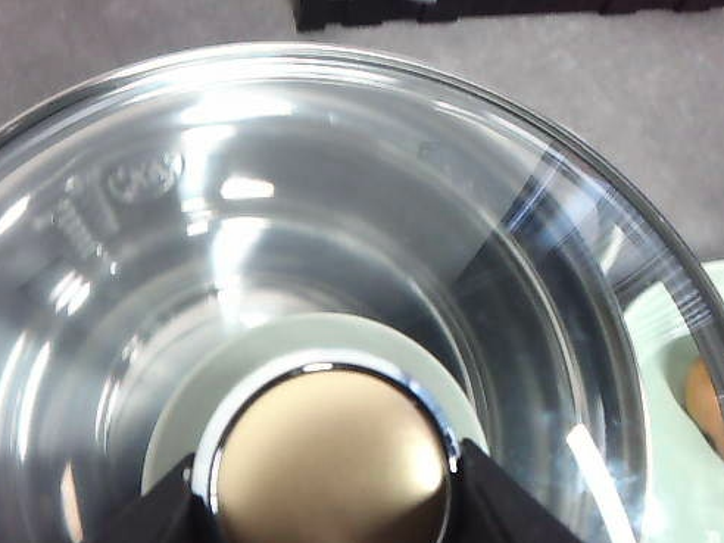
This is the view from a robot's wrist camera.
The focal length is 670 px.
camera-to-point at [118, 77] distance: 176 mm.
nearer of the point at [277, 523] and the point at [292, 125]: The point at [277, 523].
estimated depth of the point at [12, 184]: 177 mm.
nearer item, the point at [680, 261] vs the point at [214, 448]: The point at [214, 448].
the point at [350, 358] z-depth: 113 mm.
